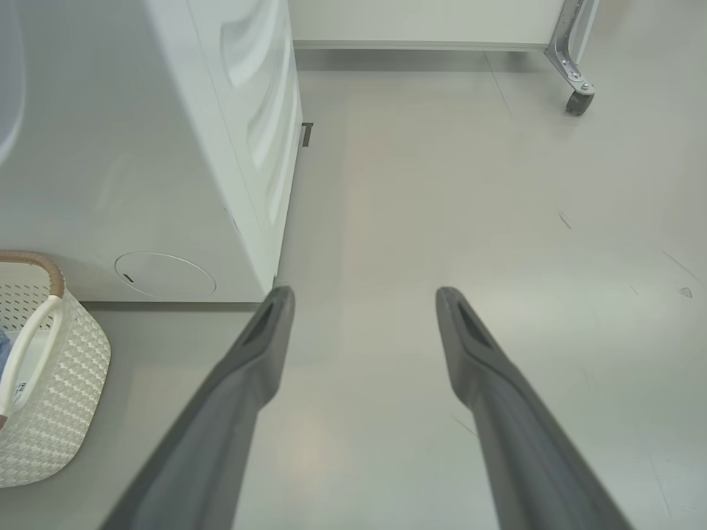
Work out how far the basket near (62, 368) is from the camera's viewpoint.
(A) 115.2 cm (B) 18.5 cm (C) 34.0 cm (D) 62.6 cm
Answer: (C)
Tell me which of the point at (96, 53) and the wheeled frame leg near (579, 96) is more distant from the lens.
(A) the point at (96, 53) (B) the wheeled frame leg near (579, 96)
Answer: (B)
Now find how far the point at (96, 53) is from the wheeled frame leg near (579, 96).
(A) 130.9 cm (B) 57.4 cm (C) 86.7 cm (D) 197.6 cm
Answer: (C)
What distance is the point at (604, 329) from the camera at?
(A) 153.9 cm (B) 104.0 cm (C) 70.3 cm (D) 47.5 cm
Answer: (D)
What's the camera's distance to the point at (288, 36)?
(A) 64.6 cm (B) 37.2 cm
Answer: (A)
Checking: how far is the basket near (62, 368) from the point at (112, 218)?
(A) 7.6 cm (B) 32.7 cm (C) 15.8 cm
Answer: (C)
